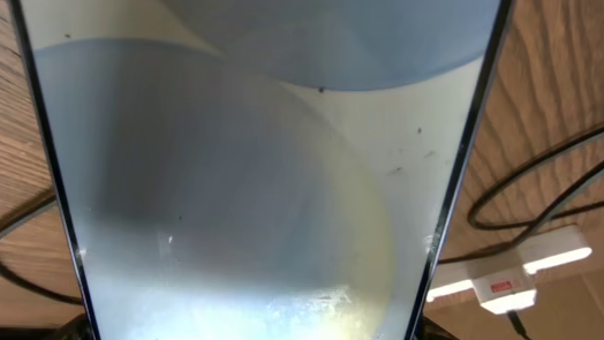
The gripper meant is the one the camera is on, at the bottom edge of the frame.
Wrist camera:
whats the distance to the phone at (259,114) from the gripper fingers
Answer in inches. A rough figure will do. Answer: 2 inches
